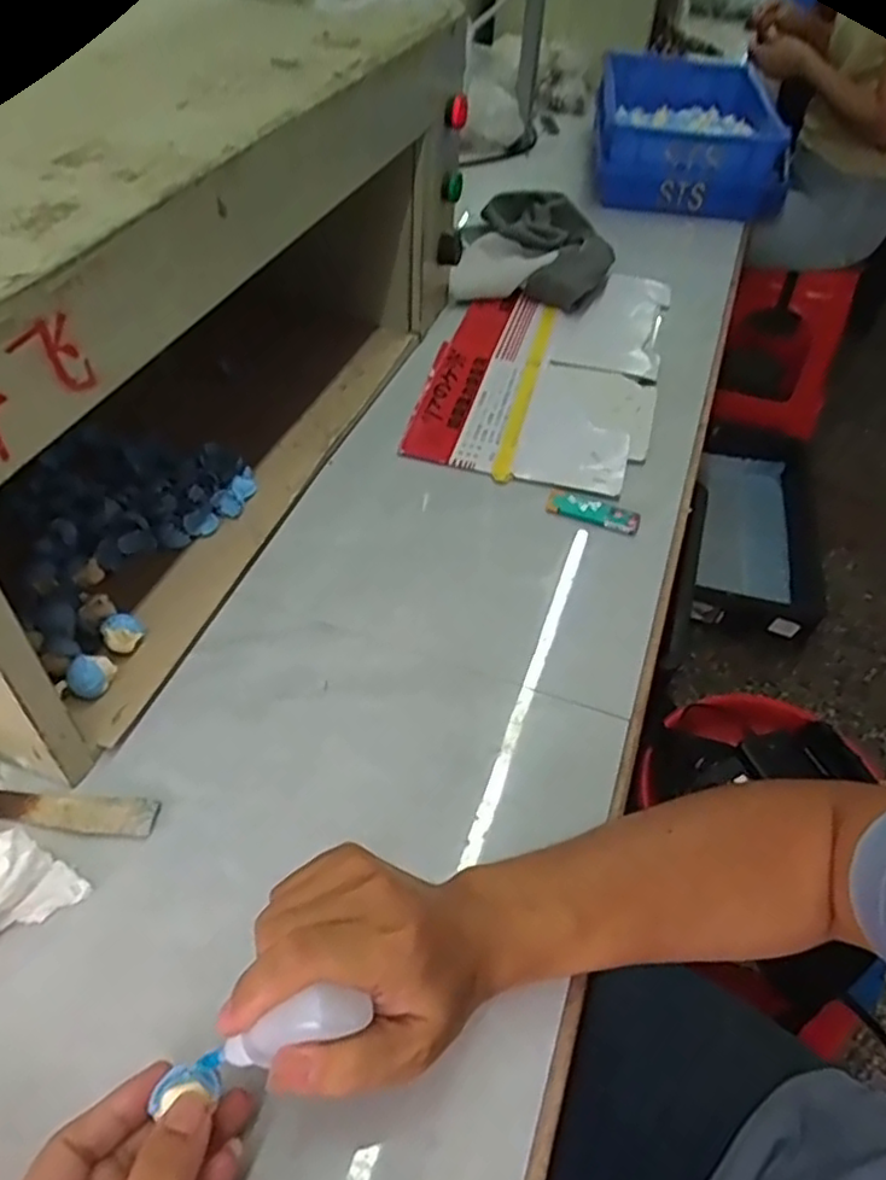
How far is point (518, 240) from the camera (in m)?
0.903
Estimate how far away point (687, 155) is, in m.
1.110
